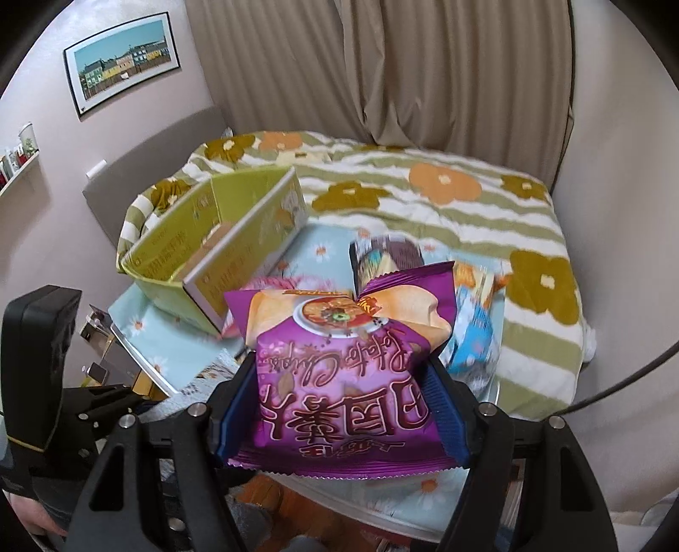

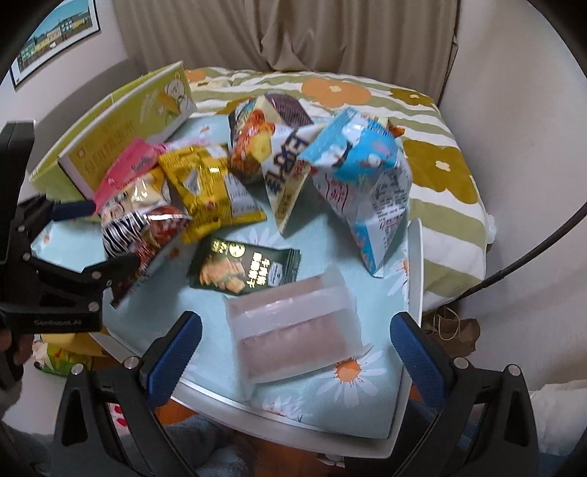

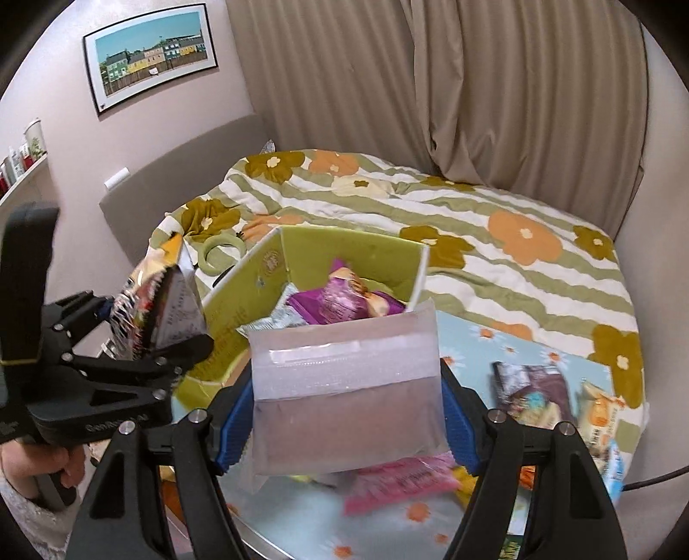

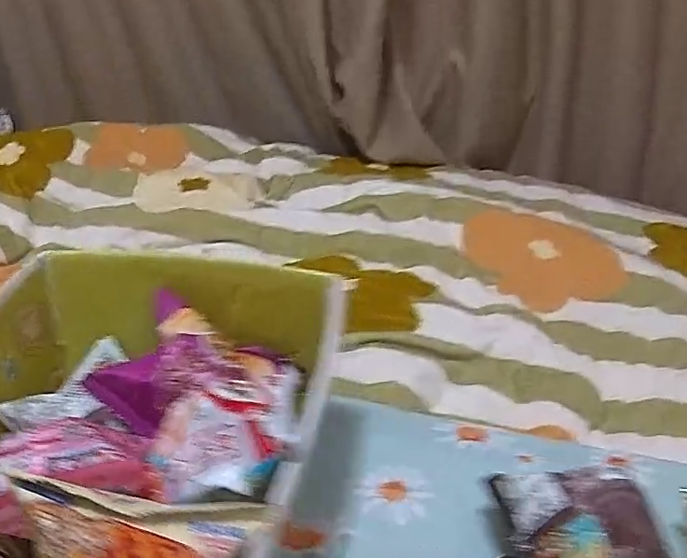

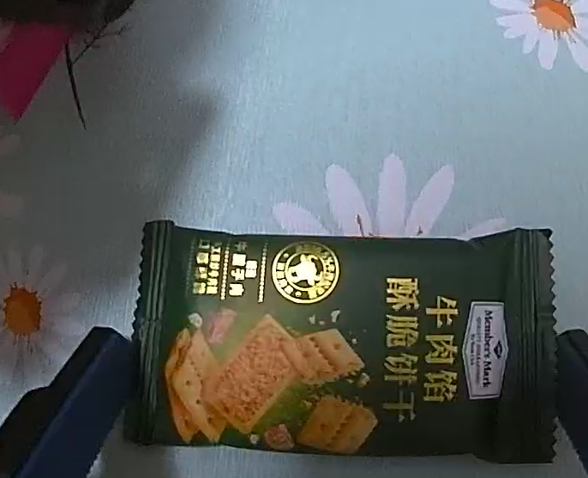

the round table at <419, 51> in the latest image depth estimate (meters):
0.131
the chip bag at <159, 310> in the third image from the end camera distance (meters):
0.113
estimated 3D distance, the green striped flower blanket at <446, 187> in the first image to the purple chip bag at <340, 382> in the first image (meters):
0.953
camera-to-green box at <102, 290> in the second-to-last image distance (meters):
0.425
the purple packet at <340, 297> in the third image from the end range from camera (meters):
0.320
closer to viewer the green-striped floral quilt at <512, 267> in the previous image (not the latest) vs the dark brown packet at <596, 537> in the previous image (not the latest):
dark brown packet
